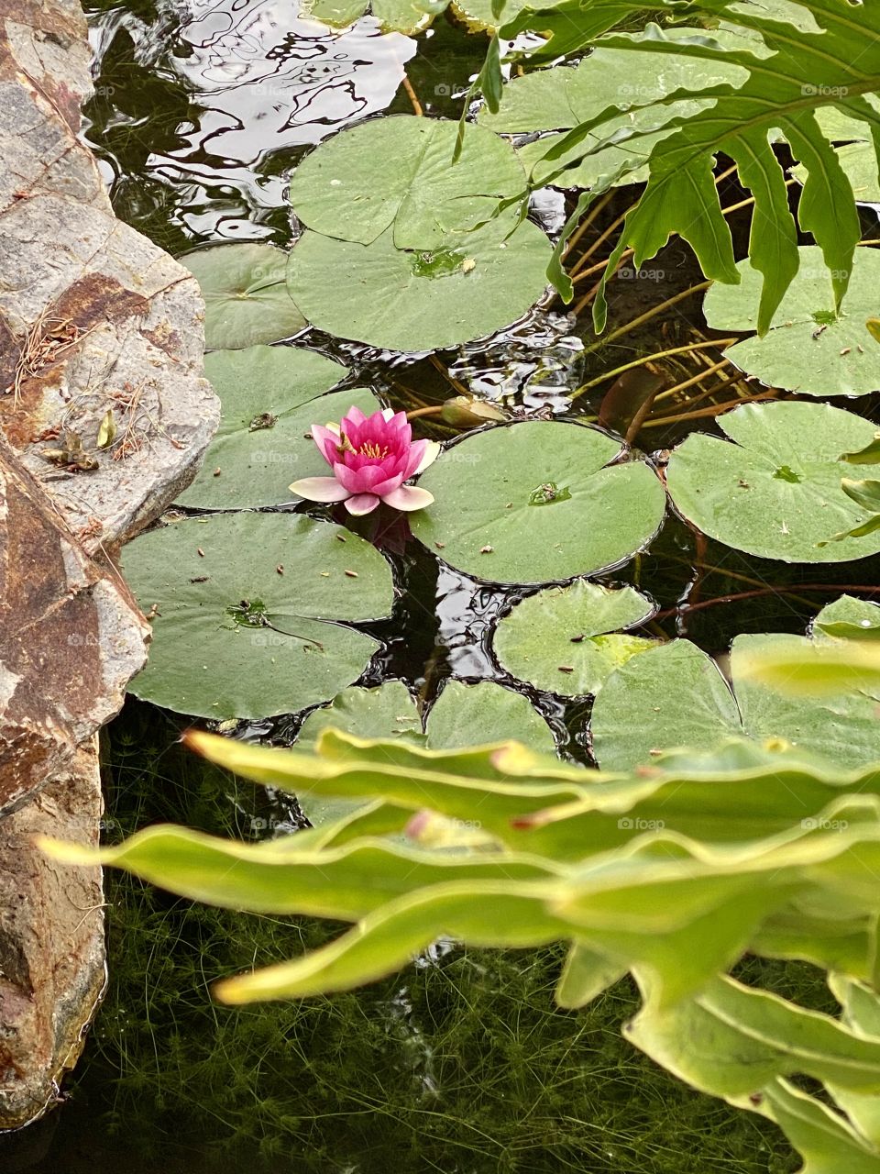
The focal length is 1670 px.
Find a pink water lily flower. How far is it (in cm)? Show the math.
Position in the image: (369, 462)
Opposite edges: (291, 485), (435, 456)
Apparent span = sqrt((435 - 291)^2 + (485 - 456)^2) = 147 px
Physical span ≈ 11.0 cm
Depth = focal length * physical span / apparent span = 1670 * 11.0 / 147 = 125.0 cm
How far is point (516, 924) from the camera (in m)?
0.605
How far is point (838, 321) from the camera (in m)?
1.331
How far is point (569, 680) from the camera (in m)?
1.154
